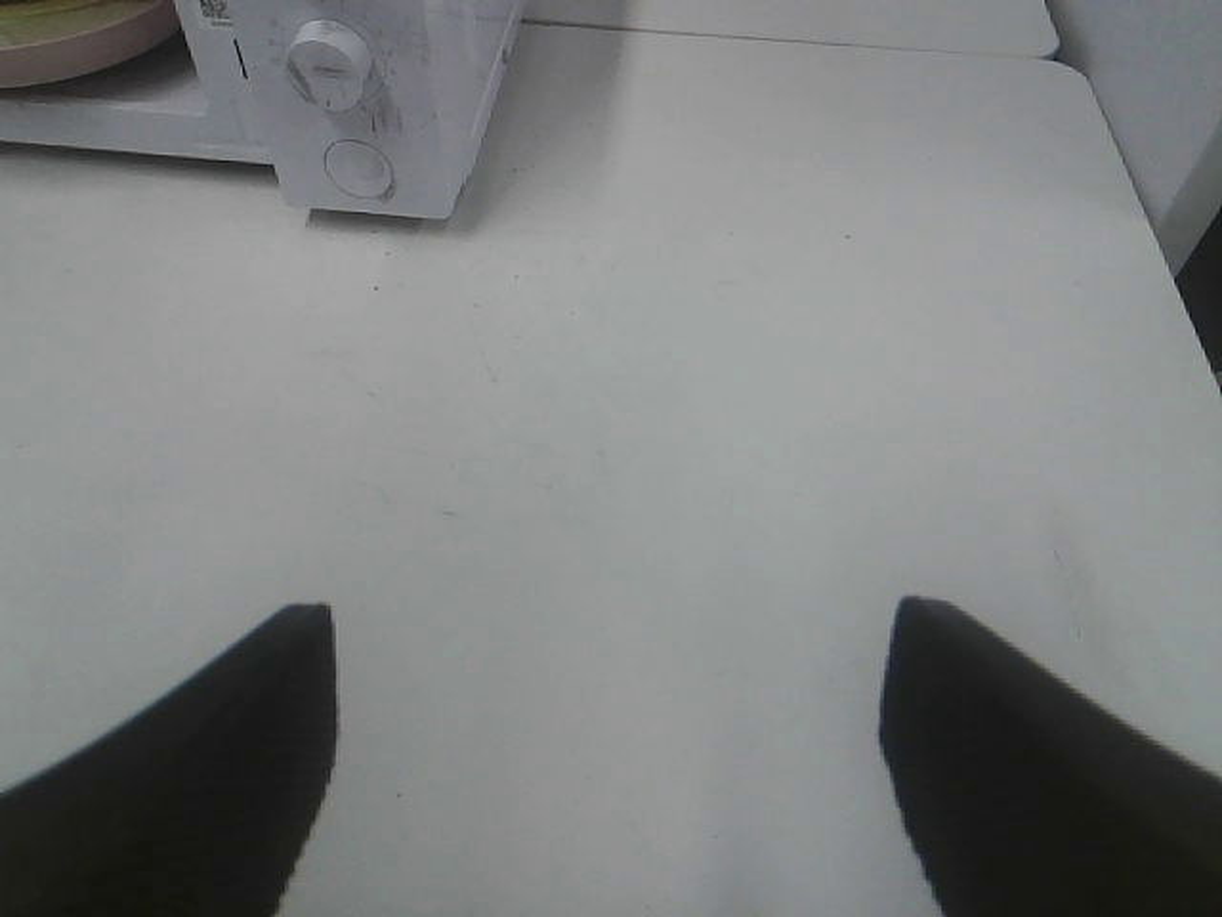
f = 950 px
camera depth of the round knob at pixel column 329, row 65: 17.3 inches
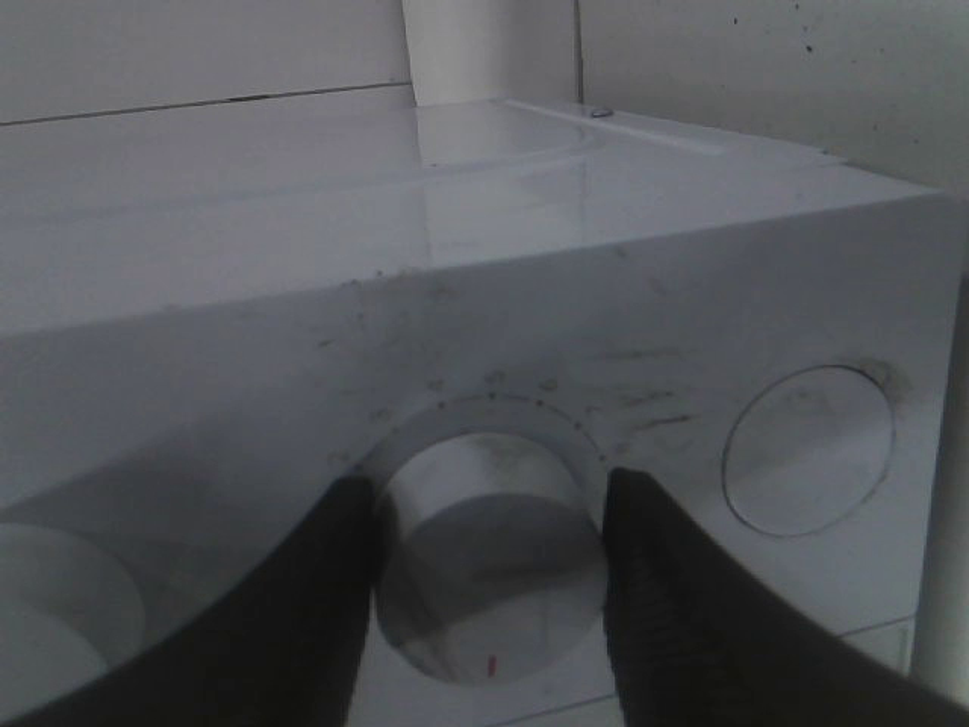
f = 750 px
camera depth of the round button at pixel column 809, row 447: 5.6 inches
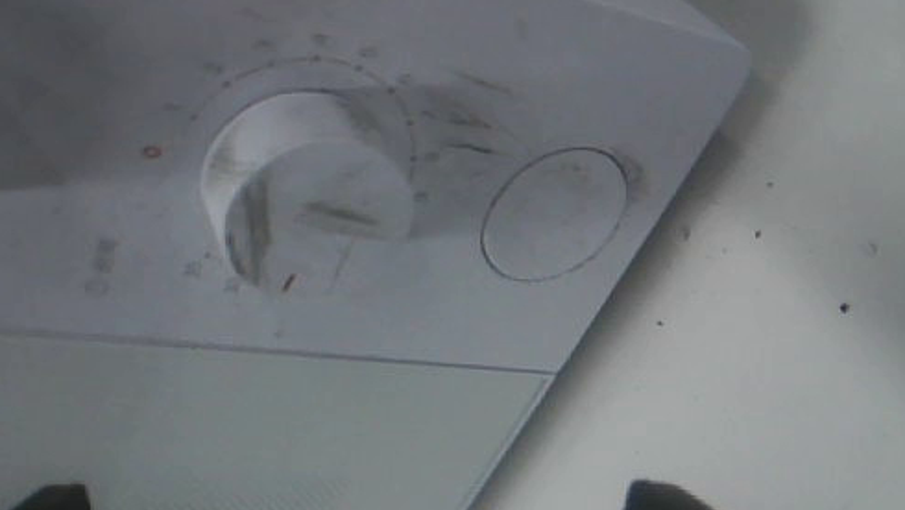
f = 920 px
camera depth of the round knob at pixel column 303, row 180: 6.3 inches
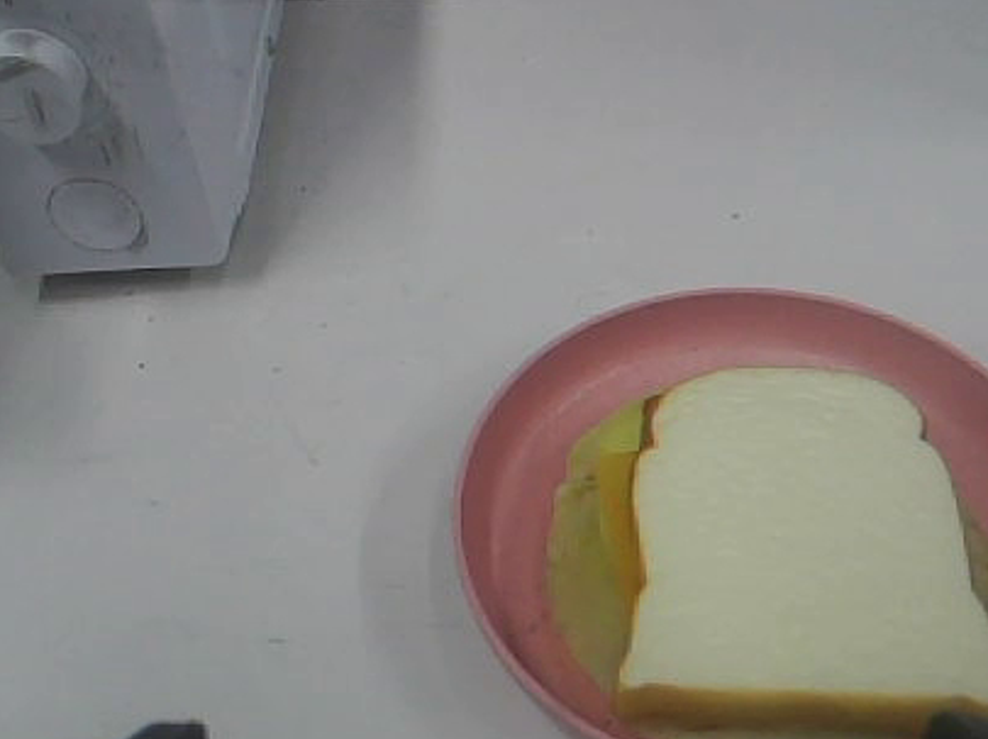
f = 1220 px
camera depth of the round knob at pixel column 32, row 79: 16.7 inches
